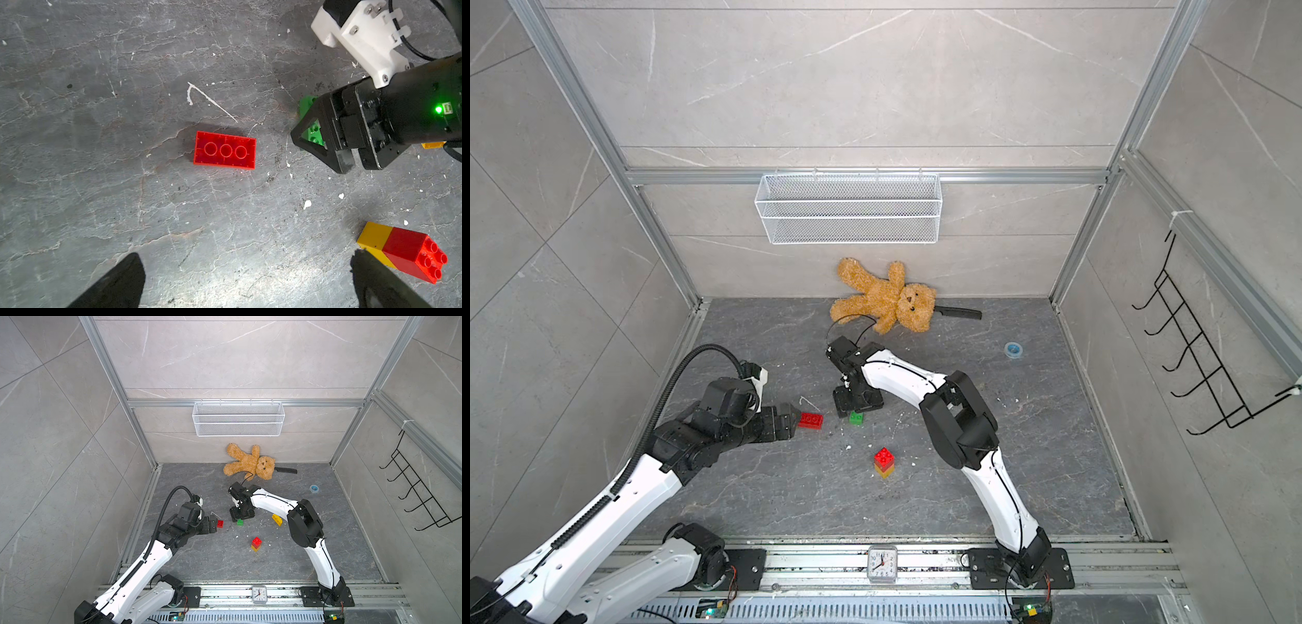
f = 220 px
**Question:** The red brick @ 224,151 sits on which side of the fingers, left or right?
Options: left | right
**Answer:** left

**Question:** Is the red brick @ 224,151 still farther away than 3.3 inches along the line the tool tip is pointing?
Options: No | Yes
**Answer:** Yes

